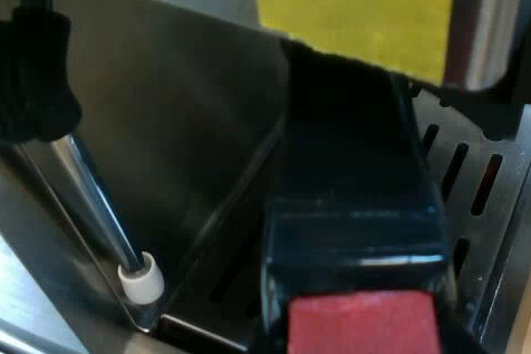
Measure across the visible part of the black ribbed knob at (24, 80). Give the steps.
Physical size ≈ 3.0 cm
Edge pixels: (22, 3), (27, 141)
Size in the image = √((27 − 22)² + (141 − 3)²) = 138 px
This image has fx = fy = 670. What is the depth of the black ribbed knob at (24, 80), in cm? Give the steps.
Distance = focal length × physical size / size in the image = 670 × 3.0 / 138 = 14.6 cm
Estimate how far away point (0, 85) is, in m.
0.145
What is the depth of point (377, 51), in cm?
8.4
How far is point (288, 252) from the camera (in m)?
0.090
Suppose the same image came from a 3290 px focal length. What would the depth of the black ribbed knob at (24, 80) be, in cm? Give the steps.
Distance = focal length × physical size / size in the image = 3290 × 3.0 / 138 = 71.5 cm
